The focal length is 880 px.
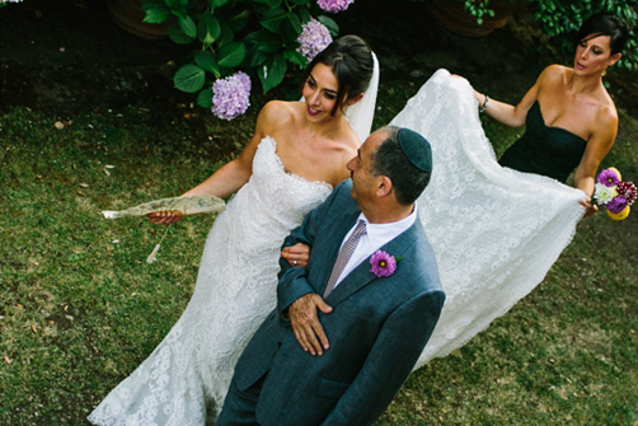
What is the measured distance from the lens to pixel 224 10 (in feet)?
18.4

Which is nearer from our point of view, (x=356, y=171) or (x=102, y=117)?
(x=356, y=171)

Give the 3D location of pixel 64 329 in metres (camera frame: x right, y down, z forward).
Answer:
(-1.26, 0.58, 4.44)

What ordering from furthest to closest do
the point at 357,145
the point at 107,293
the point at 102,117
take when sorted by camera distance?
the point at 102,117 > the point at 107,293 > the point at 357,145

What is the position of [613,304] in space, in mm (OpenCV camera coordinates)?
(2010, 625, 5871)

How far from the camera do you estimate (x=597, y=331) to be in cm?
562

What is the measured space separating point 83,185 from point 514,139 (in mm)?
3496

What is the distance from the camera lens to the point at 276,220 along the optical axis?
141 inches

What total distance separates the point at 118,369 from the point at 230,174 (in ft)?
4.01

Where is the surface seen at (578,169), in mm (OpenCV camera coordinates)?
(1418, -236, 4711)

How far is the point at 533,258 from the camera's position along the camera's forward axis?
14.1ft

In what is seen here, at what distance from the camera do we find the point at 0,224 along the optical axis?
479 centimetres

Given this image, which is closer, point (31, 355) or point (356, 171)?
point (356, 171)

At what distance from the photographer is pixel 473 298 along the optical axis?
4.40m

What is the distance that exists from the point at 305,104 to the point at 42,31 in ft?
10.3

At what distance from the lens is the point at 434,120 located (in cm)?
445

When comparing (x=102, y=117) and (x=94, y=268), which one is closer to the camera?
(x=94, y=268)

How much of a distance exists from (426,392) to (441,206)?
1129mm

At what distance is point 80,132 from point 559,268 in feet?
10.8

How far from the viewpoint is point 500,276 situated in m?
4.29

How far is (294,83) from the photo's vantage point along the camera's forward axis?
21.4 feet

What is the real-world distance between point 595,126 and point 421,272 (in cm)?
222

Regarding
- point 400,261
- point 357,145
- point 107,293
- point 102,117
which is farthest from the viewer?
point 102,117
